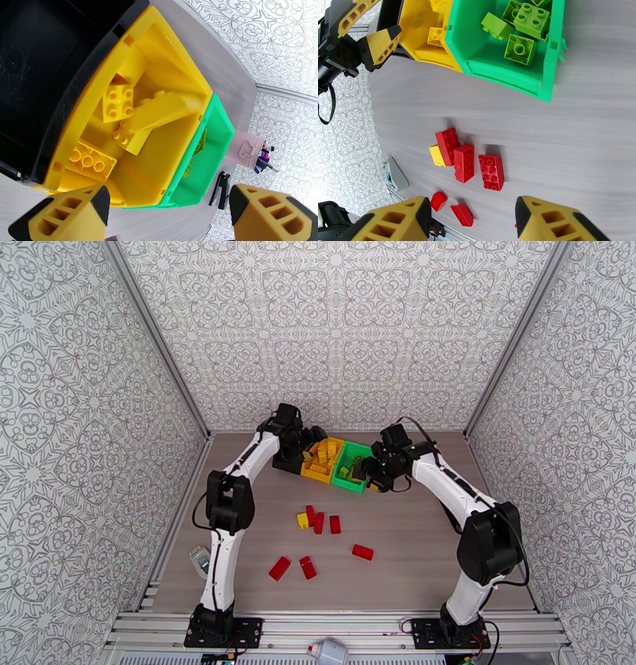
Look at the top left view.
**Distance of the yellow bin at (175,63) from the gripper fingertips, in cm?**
10.9 cm in a straight line.

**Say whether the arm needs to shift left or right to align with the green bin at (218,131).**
Looks like right.

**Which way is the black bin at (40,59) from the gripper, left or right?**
left

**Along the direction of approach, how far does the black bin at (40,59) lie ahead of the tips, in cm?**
Around 6.5 cm to go.

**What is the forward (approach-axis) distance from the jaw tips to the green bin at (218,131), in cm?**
Roughly 15.6 cm.

